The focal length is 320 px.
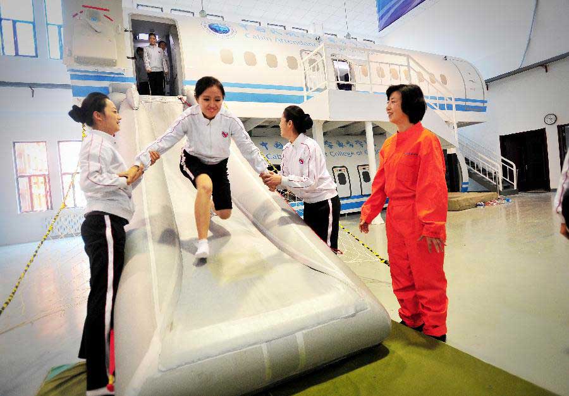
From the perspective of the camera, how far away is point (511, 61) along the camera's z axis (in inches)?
466

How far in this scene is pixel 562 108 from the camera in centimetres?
1088

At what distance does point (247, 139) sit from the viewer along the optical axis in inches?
90.8

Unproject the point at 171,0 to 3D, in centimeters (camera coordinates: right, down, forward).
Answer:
(-390, -681, 1110)

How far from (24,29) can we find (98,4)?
852 cm

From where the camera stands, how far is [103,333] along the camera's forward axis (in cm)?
158

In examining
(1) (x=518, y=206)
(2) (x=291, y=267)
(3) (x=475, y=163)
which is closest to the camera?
(2) (x=291, y=267)

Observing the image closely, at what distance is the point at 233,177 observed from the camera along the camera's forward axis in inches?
120

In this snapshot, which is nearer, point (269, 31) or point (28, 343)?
point (28, 343)

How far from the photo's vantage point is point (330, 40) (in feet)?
31.3

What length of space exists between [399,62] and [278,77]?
15.4 feet

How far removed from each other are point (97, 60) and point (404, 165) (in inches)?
189

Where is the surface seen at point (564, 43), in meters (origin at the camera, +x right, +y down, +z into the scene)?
(9.04, -4.99, 10.35)

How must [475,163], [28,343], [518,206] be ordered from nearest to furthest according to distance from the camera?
[28,343], [518,206], [475,163]

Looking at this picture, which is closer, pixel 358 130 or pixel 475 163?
pixel 358 130

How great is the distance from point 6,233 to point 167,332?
1196 cm

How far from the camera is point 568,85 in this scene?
10578 millimetres

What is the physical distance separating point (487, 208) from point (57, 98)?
535 inches

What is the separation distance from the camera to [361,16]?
13320mm

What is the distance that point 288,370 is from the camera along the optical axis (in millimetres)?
1450

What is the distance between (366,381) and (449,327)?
2.97 ft

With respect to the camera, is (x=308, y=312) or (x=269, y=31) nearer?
(x=308, y=312)

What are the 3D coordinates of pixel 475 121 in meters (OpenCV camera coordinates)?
(6.71, -2.69, 11.26)
